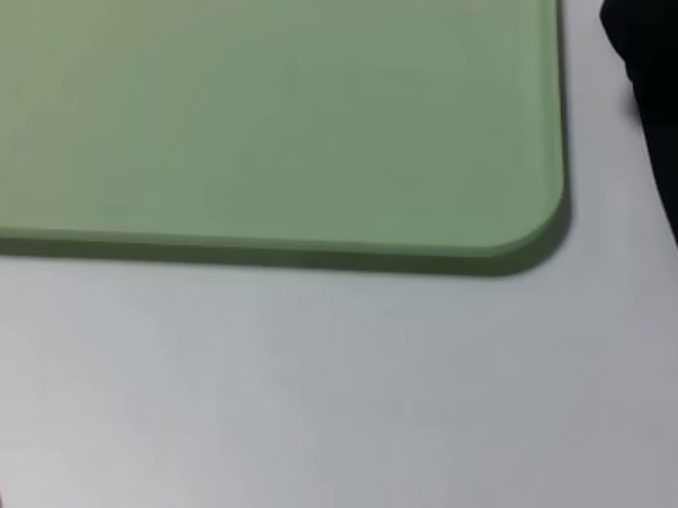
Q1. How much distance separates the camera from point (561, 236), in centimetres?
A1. about 42.0 cm

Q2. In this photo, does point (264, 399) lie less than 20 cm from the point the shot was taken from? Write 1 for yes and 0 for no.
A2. 0

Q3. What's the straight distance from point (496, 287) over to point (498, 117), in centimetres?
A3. about 8.0 cm

